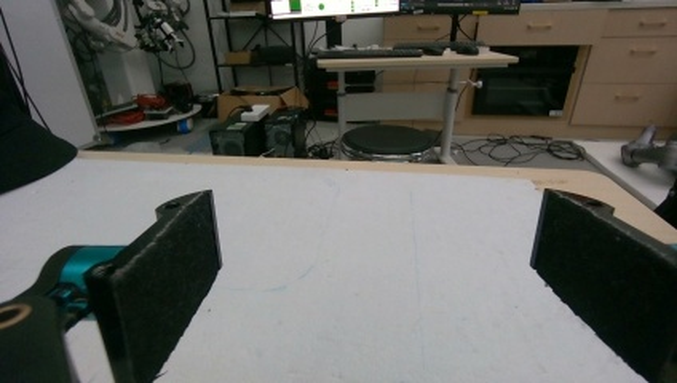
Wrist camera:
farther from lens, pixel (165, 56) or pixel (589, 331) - Pixel (165, 56).
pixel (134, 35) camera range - 8.5 feet.
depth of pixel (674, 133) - 7.4 feet.
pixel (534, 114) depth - 8.2 feet.
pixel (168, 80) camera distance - 10.7 feet.
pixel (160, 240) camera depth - 0.2 feet.
